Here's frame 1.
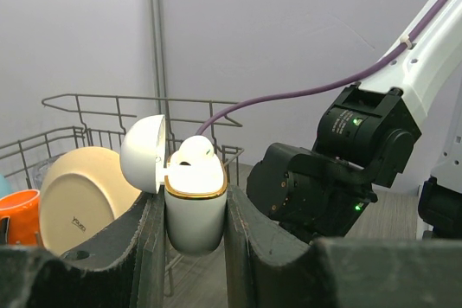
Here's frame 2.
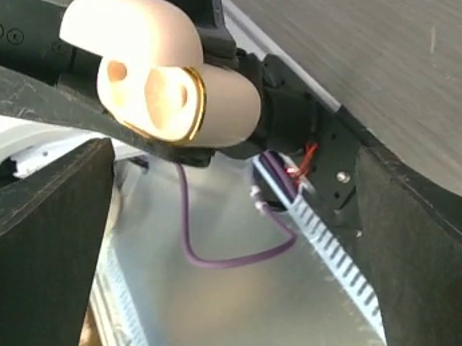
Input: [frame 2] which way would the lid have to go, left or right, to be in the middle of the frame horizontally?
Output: right
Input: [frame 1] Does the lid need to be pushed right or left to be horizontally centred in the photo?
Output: right
